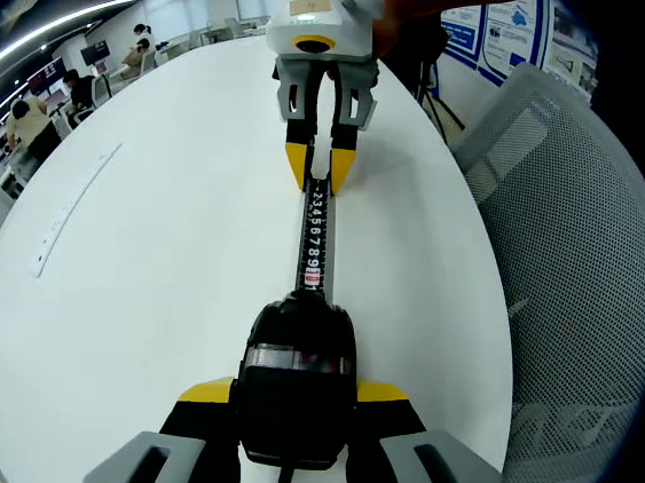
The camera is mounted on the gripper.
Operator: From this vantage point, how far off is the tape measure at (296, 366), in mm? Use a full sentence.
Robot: In camera coordinates, the tape measure at (296, 366) has a depth of 79 millimeters.
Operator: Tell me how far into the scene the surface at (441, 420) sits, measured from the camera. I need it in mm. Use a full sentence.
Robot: Relative to the camera, the surface at (441, 420) sits at a depth of 122 millimeters.
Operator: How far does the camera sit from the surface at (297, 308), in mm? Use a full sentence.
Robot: In camera coordinates, the surface at (297, 308) has a depth of 97 millimeters.
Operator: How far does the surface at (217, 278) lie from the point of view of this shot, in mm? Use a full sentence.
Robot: Looking through the camera, the surface at (217, 278) is about 185 millimeters away.
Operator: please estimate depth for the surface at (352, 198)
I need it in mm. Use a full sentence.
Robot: The surface at (352, 198) is at a depth of 235 millimeters.
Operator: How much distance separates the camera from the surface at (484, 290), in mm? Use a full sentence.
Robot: The distance between the camera and the surface at (484, 290) comes out to 180 millimeters.
